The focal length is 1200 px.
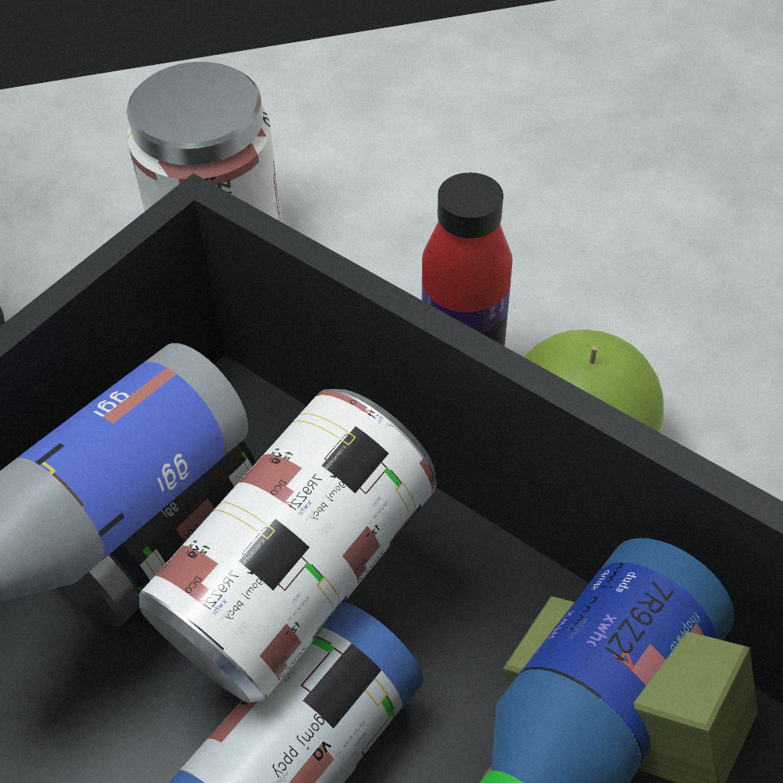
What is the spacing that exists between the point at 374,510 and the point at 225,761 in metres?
0.114

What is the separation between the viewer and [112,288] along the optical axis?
55.5 centimetres

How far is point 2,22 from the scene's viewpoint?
2.172 metres

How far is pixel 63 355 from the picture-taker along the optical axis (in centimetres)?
55.0

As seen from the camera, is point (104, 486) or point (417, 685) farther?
point (417, 685)

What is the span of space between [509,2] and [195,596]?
6.312 feet

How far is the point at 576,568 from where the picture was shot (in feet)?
1.882

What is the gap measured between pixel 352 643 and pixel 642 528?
134 mm

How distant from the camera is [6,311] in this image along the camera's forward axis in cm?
69.2

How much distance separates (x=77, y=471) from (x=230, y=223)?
154mm

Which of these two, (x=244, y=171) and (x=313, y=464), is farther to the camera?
(x=244, y=171)

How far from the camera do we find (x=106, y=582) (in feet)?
1.713

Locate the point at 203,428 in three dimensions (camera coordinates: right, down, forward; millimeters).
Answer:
(-79, 16, 504)

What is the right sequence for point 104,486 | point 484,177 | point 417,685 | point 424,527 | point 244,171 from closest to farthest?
point 104,486 < point 417,685 < point 484,177 < point 424,527 < point 244,171

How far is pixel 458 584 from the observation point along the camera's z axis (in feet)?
1.891

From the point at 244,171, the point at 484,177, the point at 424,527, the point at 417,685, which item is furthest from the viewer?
the point at 244,171

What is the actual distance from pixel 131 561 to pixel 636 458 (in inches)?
8.80

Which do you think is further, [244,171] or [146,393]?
[244,171]

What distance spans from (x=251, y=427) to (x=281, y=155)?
21.9cm

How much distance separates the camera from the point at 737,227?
0.725 metres

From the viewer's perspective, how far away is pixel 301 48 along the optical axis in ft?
2.754

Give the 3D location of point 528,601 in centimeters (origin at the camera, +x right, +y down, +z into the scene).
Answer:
(6.6, 10.0, 57.0)

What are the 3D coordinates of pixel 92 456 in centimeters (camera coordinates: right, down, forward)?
(-11.9, 2.6, 47.6)
